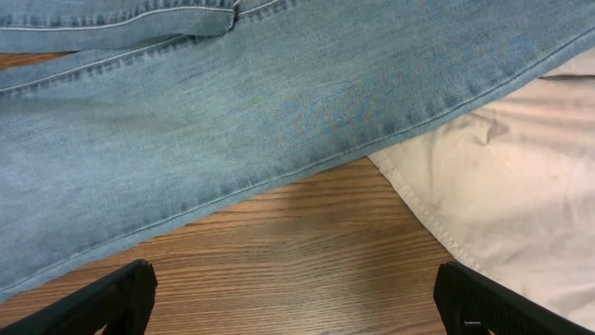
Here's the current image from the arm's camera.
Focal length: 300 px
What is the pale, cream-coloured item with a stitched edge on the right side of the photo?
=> It is a piece of cream-coloured fabric.
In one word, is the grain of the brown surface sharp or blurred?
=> Sharp
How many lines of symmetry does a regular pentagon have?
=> Five lines of symmetry
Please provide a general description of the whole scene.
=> A blue denim item with stitched edges stretches across the upper part of a brown wooden surface. A pale, cream-coloured cloth lies on the right, partly beneath the denim. Two black gripper fingers are visible at the bottom corners of the view.
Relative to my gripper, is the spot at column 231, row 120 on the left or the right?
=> left
